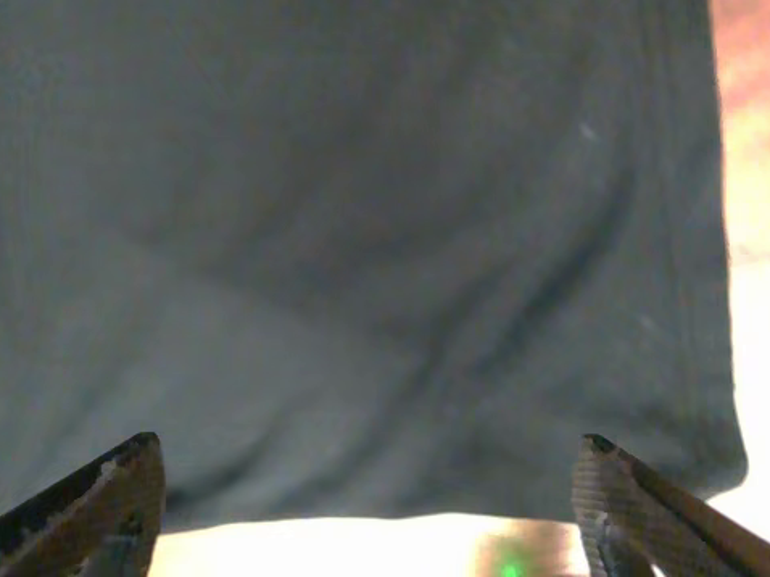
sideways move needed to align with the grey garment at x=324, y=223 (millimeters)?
Left: 20 mm
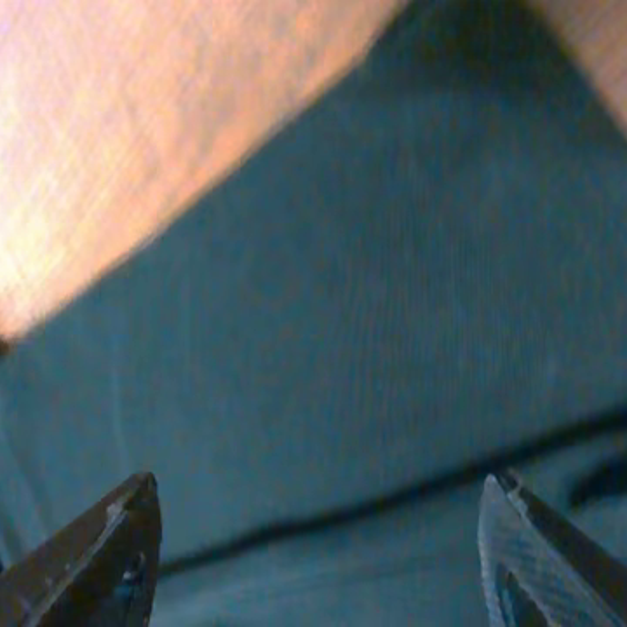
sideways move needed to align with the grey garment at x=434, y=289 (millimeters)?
Right: 42 mm
